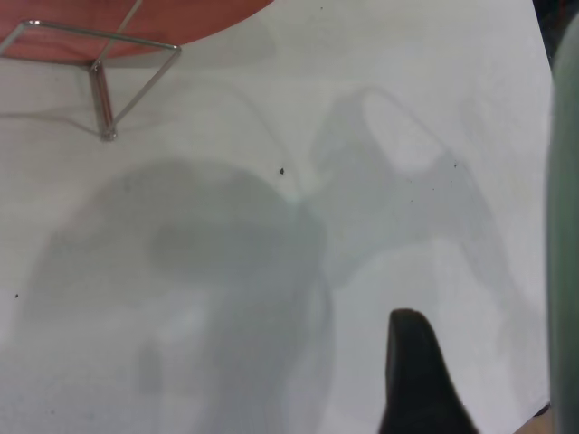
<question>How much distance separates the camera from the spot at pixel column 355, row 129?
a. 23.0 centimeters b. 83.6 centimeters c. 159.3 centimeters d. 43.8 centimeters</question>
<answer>d</answer>
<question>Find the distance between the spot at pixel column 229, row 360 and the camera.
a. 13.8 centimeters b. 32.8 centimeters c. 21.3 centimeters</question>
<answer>b</answer>
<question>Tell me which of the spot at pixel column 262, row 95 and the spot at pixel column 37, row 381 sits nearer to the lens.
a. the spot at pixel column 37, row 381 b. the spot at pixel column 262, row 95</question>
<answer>a</answer>
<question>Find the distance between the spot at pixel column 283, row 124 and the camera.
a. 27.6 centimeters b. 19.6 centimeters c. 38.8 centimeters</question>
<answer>c</answer>
